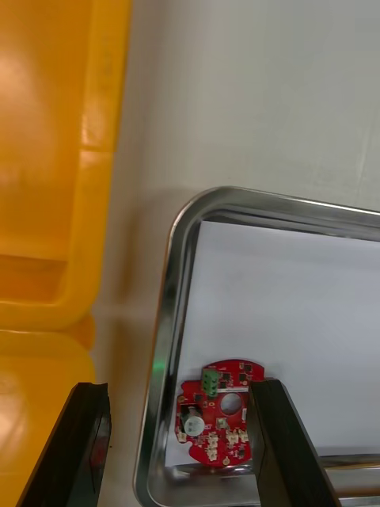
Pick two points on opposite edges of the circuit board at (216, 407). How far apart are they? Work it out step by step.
Actual span ≈ 8.9 cm
Opposite edges: (207, 465), (225, 360)
Span in pixels = √((225 - 207)² + (465 - 360)²) = 107 px
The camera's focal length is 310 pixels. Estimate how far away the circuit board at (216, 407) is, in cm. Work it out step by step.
Depth = focal length · actual span / span in pixels = 310 · 8.9 / 107 = 25.8 cm
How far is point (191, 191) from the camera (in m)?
0.23
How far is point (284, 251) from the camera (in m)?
0.25
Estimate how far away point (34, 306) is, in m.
0.16
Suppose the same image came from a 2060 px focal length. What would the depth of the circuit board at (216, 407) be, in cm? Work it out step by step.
Depth = focal length · actual span / span in pixels = 2060 · 8.9 / 107 = 171.3 cm
